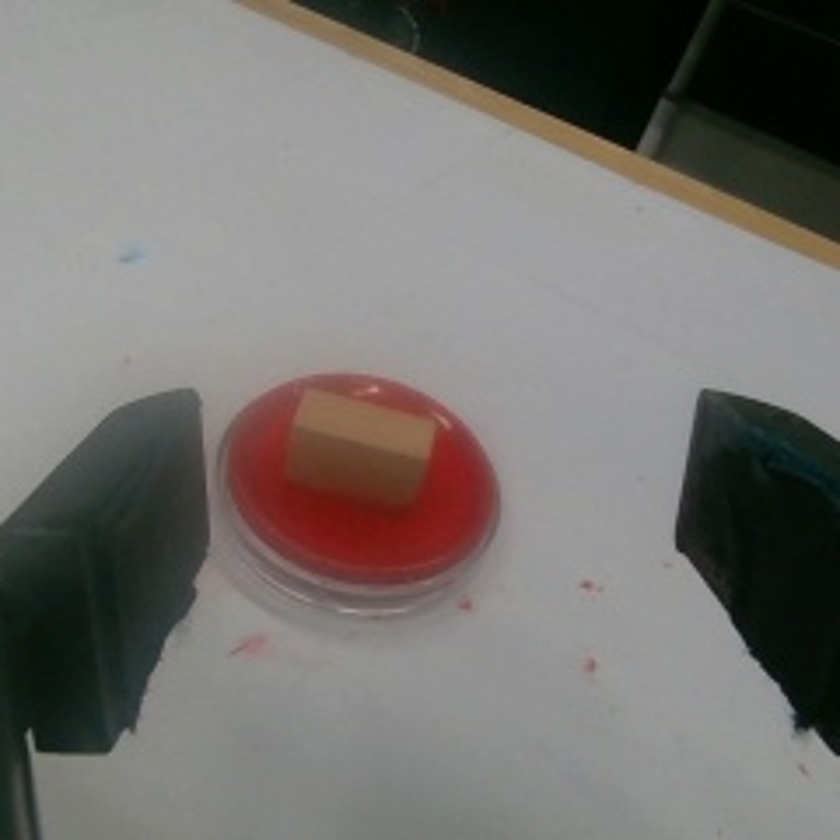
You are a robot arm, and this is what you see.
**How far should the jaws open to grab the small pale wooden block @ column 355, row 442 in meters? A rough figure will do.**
It measures about 0.03 meters.

